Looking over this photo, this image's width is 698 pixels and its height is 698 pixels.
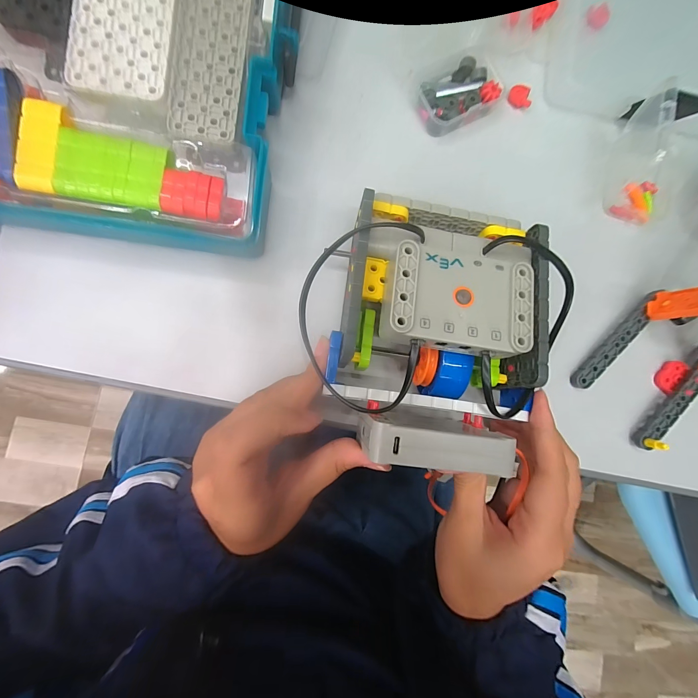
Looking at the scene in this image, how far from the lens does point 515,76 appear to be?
247 millimetres

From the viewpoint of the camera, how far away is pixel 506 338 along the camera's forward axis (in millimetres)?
159

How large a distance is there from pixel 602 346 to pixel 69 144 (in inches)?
14.34

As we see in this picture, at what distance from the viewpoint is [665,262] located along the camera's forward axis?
0.256 meters

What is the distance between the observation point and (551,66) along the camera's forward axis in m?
0.250

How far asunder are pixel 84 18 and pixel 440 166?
0.230 m

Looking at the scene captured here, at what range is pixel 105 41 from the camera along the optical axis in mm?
170

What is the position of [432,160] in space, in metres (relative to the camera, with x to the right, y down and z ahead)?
(0.065, -0.146, 0.241)

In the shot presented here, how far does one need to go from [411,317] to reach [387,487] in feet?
0.915

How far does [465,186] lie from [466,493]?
8.91 inches

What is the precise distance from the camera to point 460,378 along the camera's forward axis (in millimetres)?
182

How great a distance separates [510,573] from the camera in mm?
167

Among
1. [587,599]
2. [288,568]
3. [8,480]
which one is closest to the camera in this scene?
[288,568]

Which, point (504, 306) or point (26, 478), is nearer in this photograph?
point (504, 306)

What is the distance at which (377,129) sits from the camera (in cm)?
23.6

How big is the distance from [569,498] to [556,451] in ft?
0.082

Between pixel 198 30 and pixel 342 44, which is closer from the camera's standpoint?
pixel 198 30

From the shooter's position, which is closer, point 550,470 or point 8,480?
point 550,470

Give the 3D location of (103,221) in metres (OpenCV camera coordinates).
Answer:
(-0.140, -0.072, 0.177)

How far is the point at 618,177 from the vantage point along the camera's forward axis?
251 millimetres

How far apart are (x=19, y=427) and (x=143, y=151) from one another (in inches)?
36.08

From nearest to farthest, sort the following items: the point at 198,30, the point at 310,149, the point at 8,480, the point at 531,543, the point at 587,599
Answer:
the point at 531,543
the point at 198,30
the point at 310,149
the point at 8,480
the point at 587,599

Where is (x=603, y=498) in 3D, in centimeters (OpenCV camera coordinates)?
(73.0, 42.9, 89.4)
